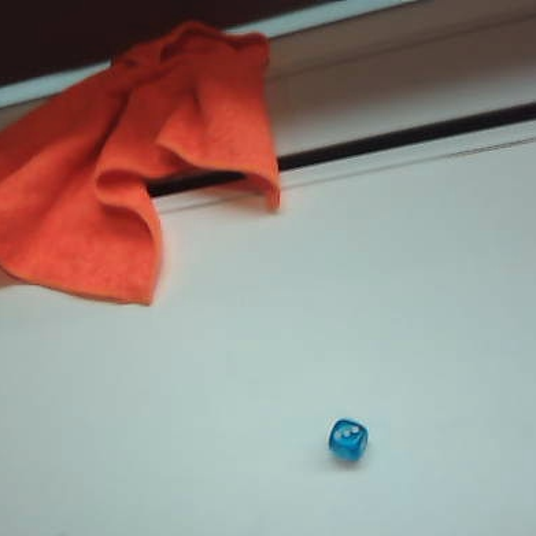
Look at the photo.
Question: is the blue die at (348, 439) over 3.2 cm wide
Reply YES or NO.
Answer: NO

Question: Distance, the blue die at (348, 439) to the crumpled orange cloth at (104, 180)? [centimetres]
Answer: 20.4 cm

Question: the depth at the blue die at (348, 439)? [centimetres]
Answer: 23.0 cm

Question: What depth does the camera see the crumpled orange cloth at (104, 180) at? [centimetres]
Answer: 35.2 cm

